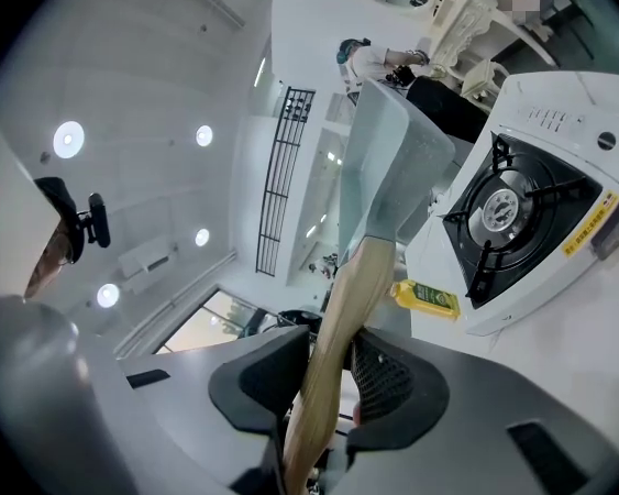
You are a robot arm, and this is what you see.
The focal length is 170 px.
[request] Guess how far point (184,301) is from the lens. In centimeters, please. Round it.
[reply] 417
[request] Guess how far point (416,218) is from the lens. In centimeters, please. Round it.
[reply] 230
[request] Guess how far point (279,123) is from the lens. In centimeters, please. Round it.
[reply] 389
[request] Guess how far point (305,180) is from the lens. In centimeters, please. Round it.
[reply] 431
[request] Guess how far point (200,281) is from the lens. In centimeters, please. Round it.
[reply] 485
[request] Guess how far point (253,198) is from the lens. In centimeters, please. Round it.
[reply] 503
